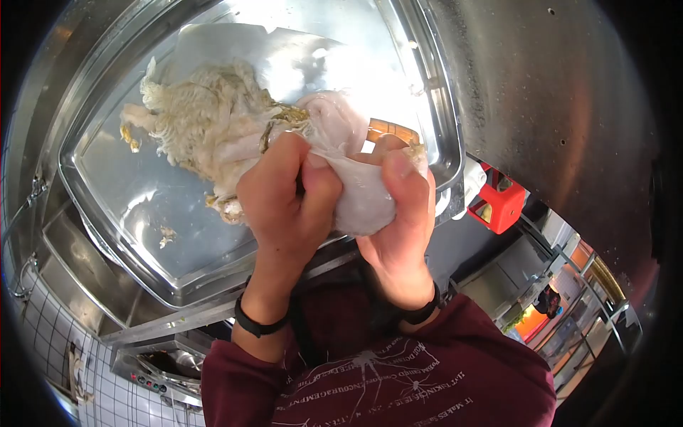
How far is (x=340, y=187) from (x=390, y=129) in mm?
164

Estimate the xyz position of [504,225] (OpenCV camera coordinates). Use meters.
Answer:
(1.161, 0.114, 1.137)

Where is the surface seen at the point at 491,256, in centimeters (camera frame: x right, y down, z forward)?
(188.6, 56.4, 203.4)

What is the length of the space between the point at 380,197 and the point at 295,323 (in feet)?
1.13

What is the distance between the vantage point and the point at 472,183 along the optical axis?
3.233 ft

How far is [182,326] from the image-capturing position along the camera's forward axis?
41.2 centimetres

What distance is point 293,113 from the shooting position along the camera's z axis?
0.697 ft

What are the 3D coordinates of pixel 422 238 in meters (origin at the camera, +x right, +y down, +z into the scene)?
(0.061, 0.021, 0.139)

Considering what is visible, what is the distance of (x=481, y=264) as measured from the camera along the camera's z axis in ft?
6.81

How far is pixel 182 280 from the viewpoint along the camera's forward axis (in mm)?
323

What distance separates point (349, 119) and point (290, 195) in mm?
141

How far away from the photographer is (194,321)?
1.340ft

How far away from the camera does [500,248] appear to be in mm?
2029

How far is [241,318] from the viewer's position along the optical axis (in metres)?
0.22

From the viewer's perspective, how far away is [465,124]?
0.28 m
